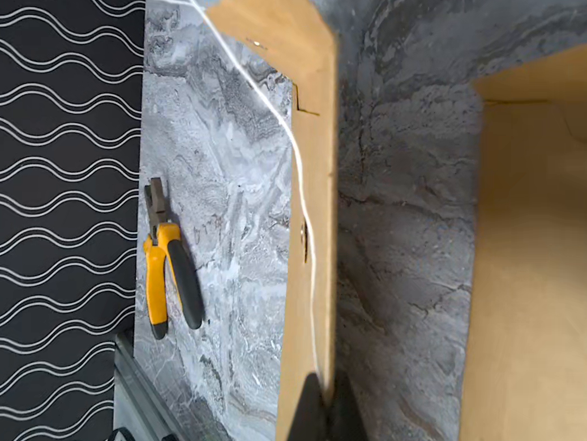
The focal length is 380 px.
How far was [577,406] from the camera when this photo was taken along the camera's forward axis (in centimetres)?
13.5

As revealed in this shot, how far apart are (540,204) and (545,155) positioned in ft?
0.058

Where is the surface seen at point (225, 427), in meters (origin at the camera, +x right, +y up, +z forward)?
(-0.056, -0.164, 0.354)

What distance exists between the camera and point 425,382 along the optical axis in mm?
188

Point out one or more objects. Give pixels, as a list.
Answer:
- white string (300,182)

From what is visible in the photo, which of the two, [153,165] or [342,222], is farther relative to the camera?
[153,165]

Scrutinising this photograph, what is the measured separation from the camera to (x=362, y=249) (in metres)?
0.214

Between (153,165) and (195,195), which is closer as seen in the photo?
(195,195)

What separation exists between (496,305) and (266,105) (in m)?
0.197

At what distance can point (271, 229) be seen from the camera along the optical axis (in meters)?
0.283

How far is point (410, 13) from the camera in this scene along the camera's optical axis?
6.96 inches

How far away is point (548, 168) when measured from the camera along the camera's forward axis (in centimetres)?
13.2

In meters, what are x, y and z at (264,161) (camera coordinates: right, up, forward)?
(-0.021, 0.042, 0.286)

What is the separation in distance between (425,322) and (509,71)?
0.113 metres

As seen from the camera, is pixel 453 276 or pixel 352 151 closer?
pixel 453 276

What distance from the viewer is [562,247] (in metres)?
0.132

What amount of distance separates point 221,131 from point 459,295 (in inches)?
9.43

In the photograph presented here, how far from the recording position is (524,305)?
14.6 cm
